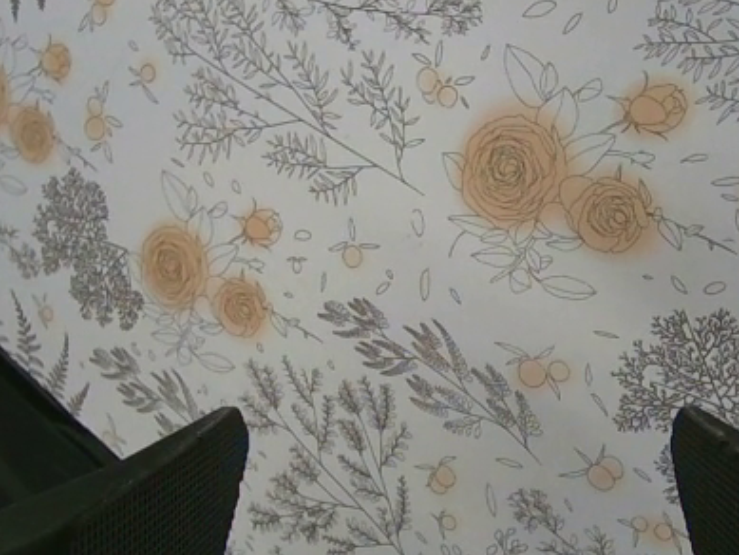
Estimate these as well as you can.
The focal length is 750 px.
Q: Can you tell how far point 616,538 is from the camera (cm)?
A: 27.1 cm.
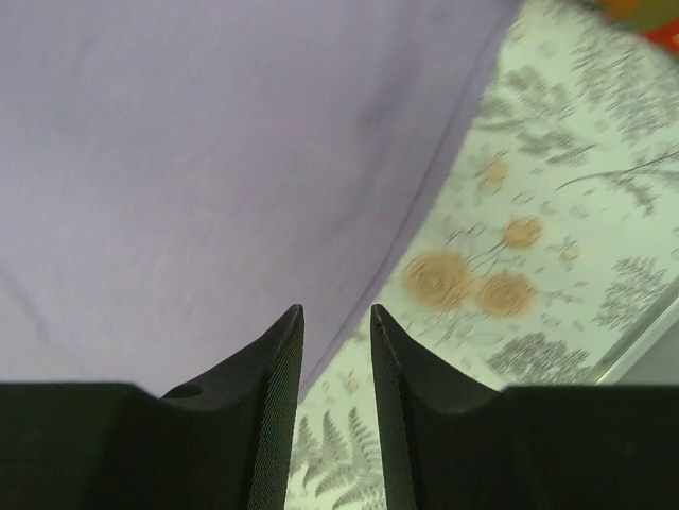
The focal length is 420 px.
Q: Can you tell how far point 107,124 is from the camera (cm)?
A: 24.7 cm.
